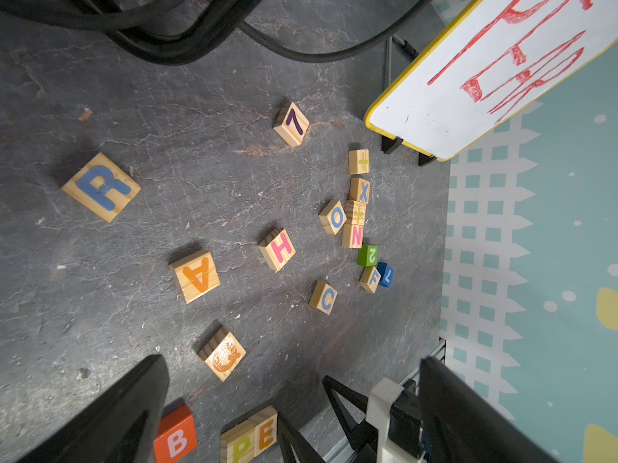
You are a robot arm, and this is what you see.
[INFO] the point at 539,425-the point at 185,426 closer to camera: The point at 185,426.
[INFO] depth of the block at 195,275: 197 mm.
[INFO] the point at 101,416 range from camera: 63 mm.
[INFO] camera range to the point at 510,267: 635 mm.
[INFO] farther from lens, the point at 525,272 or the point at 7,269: The point at 525,272.
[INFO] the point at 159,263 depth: 190 mm.
